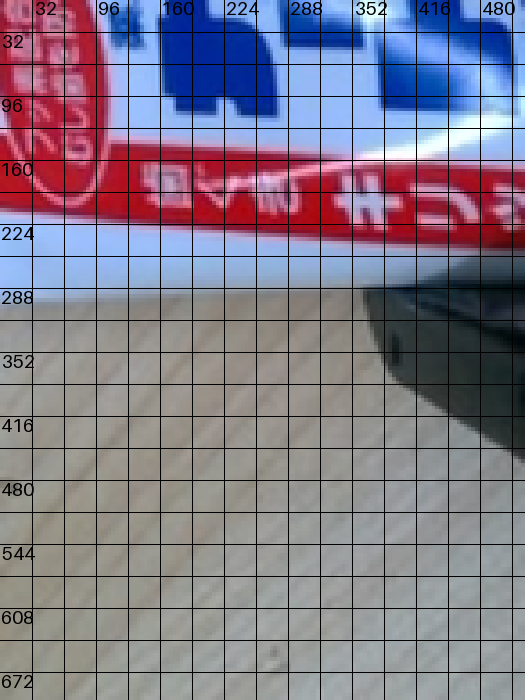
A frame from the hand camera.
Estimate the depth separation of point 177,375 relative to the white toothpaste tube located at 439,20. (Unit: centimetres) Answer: 4.7 cm.
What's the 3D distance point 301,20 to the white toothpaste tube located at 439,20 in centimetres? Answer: 1.1 cm.
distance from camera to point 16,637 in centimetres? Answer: 13.1 cm.
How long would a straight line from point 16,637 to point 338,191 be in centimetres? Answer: 7.7 cm.
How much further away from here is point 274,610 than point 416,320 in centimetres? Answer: 3.9 cm.
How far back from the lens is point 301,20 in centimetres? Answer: 7.5 cm.
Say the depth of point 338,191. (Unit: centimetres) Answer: 7.9 cm.
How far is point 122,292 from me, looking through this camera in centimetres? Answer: 9.0 cm.
